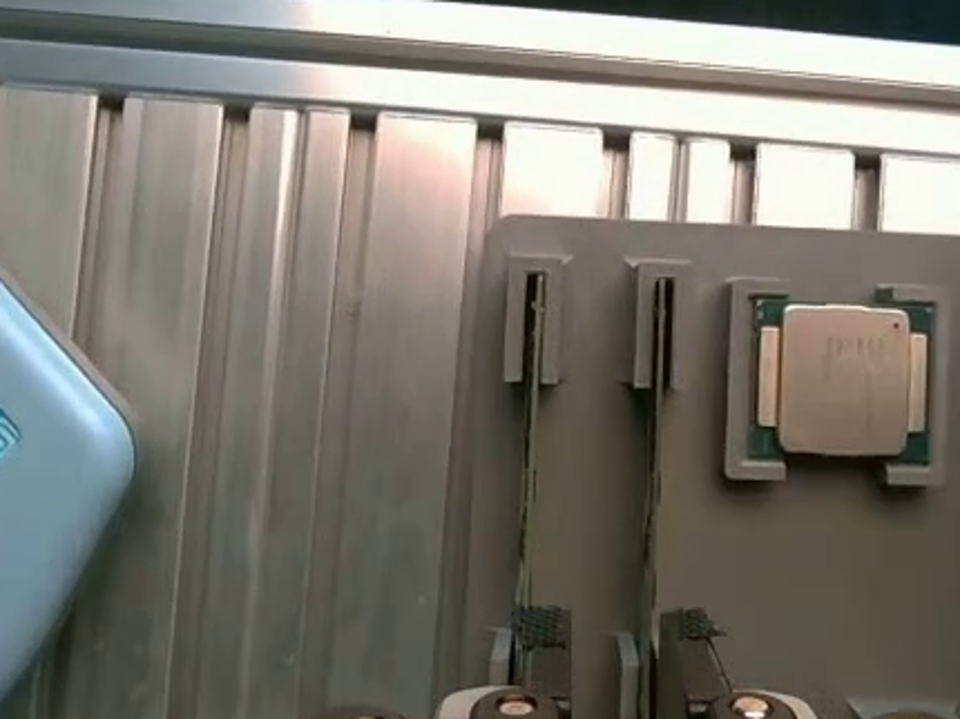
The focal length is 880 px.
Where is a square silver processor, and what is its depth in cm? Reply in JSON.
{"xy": [847, 356], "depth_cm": 25.4}
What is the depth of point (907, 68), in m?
0.28
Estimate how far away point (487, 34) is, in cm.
28.0
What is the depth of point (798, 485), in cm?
26.5
